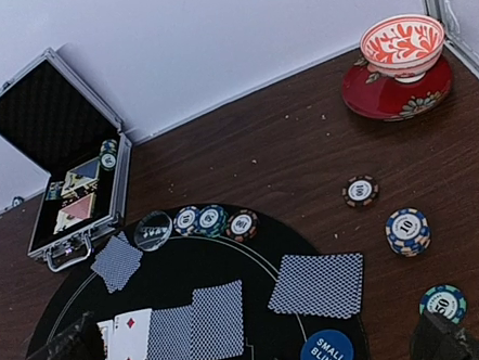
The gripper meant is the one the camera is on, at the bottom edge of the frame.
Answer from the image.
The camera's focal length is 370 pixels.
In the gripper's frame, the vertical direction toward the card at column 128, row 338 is down.
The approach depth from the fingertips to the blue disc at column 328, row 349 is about 12.8 cm.
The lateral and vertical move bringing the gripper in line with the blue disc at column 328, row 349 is 6.3 cm right and 19.3 cm down.
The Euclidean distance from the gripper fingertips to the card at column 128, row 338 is 37.0 cm.
